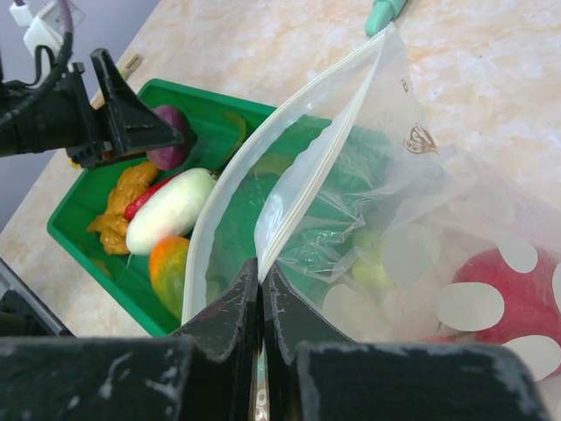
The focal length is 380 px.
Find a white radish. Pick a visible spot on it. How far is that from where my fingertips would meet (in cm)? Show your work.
Where the fingertips would meet: at (261, 265), depth ≈ 14.9 cm
White radish: at (166, 215), depth ≈ 40.6 cm
Ahead = object depth − fingertip depth = 40.6 − 14.9 = 25.7 cm
Right of the fingertips ≈ -10.8 cm
Down from the fingertips ≈ -1.8 cm
Total distance = √(ahead² + right² + down²) = √(25.7² + (-10.8)² + (-1.8)²) = 27.9 cm
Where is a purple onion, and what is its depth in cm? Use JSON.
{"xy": [166, 158], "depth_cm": 45.2}
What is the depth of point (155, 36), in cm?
70.1
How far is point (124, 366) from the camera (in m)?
0.032
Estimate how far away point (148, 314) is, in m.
0.349
